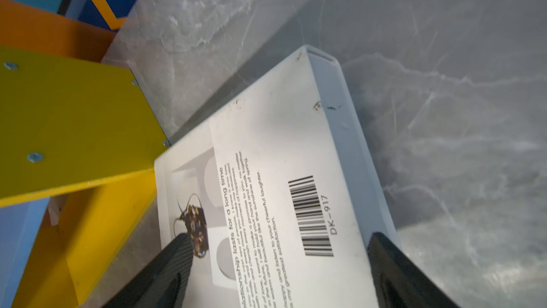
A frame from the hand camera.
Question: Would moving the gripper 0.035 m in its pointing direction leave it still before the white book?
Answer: Yes.

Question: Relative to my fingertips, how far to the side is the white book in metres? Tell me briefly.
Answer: 0.006 m left or so.

